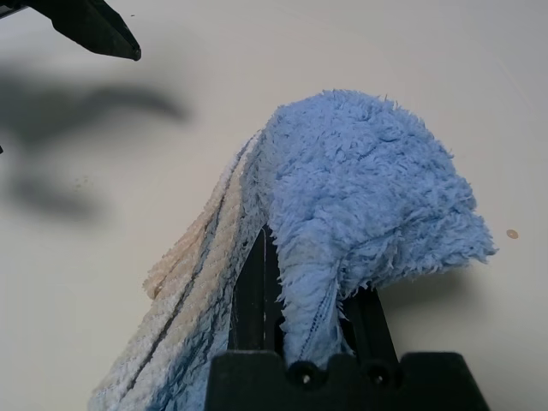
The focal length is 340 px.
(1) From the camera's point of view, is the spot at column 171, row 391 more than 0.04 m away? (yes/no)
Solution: yes
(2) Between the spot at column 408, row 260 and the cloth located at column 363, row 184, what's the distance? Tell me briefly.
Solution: 0.024 m
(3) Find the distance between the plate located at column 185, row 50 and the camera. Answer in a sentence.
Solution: No plate in view, so I can't say.
